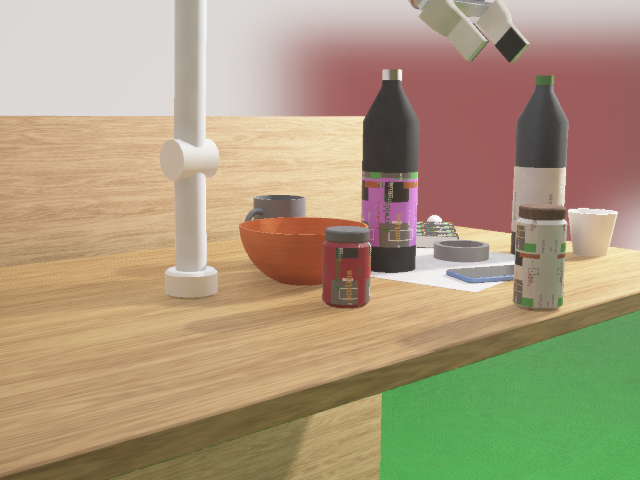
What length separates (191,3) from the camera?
3.503 feet

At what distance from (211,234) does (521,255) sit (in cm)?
77.2

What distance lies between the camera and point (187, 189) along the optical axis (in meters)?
1.108

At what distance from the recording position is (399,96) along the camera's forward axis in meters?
1.295

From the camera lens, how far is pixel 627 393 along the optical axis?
326.2 cm

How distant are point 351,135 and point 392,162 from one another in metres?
0.640

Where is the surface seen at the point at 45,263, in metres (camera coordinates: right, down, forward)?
(-0.442, 0.038, 1.366)

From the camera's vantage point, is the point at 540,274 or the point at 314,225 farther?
the point at 314,225

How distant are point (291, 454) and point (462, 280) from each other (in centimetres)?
82.2

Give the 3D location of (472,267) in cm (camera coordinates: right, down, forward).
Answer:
(23.8, 4.3, 132.2)

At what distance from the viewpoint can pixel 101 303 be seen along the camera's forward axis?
109.2 centimetres

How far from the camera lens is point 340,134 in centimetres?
189.2

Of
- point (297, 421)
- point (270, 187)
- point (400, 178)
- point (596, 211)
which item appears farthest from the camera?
point (297, 421)

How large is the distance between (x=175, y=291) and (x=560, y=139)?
72.0 cm

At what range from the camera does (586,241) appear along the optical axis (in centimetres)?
148.1

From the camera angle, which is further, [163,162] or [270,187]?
[270,187]

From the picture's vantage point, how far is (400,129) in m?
1.282
